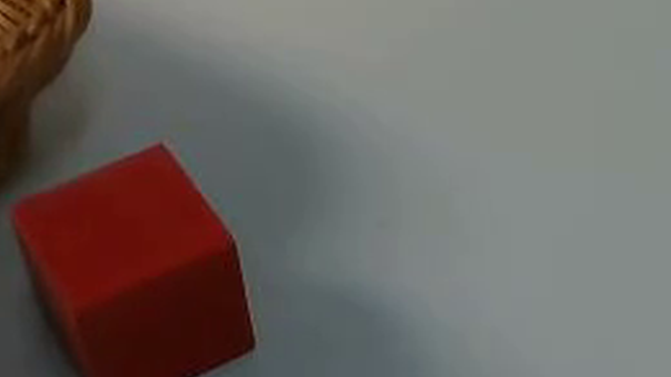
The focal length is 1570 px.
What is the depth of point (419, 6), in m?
0.597
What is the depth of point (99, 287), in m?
0.435
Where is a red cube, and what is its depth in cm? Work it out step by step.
Position in the image: (132, 259)
Edges: (52, 316), (227, 231)
Apparent size = √((227 − 52)² + (316 − 231)²) = 195 px
Real size ≈ 5.3 cm
Depth = focal length × real size / apparent size = 1570 × 5.3 / 195 = 42.7 cm
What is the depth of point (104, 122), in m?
0.553
